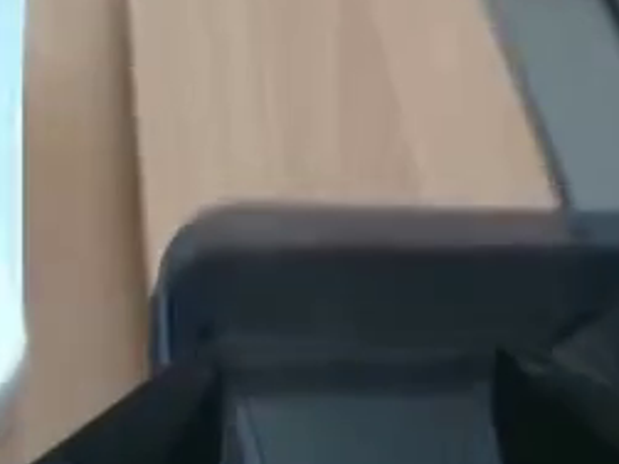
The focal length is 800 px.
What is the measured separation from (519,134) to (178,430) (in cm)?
34.1

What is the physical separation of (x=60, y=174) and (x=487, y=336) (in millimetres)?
205

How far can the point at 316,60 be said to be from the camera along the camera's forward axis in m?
0.382

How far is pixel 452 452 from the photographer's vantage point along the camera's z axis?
29.6 centimetres

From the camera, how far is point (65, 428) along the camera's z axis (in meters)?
0.306

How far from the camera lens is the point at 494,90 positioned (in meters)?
0.403

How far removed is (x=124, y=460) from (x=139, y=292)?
28.0cm

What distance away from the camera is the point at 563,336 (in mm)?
284

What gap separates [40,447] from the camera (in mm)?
300

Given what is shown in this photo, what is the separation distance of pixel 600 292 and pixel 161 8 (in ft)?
0.766

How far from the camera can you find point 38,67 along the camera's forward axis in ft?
1.284

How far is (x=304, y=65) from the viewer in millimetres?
379

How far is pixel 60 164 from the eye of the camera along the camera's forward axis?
0.366 metres

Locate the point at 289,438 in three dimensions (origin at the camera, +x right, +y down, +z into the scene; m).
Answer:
(-0.007, 0.073, 0.282)

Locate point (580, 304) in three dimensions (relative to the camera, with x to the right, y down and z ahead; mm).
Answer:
(90, 24, 270)

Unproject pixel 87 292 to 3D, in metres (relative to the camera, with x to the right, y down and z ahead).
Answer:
(-0.095, 0.026, 0.338)
